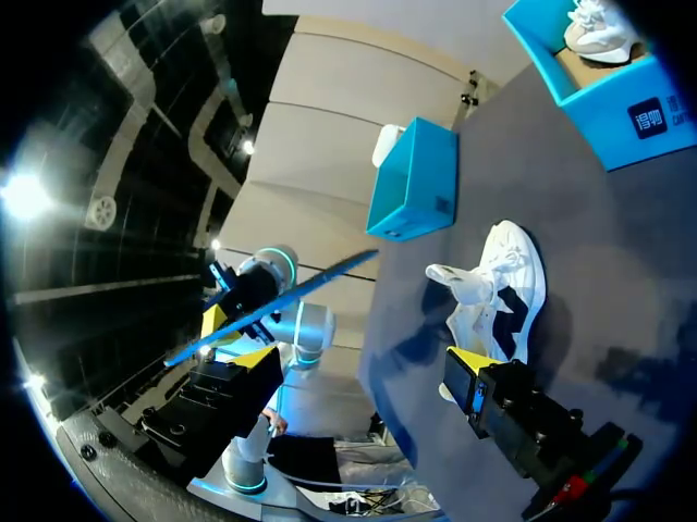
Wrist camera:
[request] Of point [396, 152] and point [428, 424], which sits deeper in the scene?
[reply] It's point [396, 152].
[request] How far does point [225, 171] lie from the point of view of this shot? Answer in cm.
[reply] Depth: 455 centimetres.
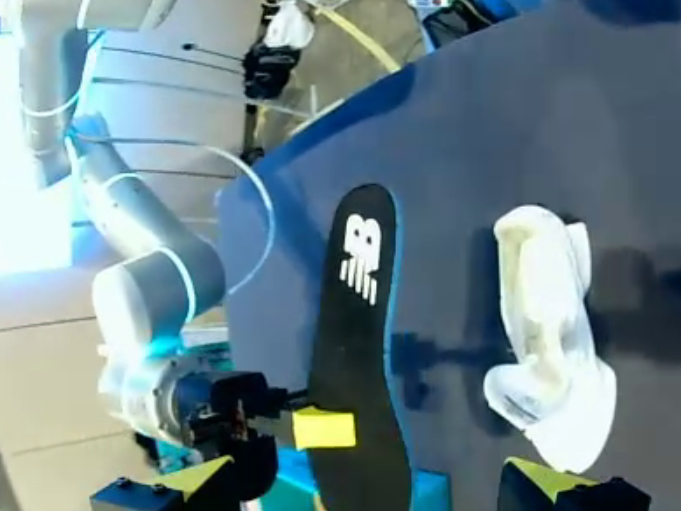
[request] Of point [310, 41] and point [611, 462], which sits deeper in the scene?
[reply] It's point [310, 41].
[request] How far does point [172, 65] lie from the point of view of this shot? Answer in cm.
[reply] Depth: 202 centimetres.
